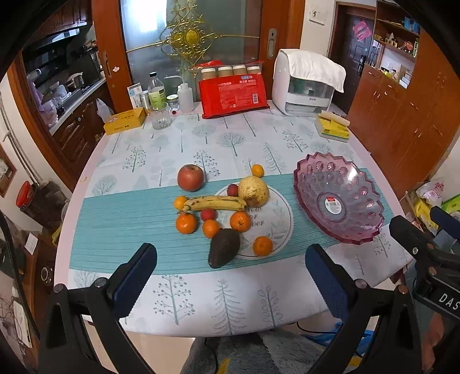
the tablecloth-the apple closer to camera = The tablecloth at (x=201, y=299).
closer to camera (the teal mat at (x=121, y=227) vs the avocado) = The avocado.
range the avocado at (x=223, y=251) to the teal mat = 26.8cm.
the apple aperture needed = 6.7cm.
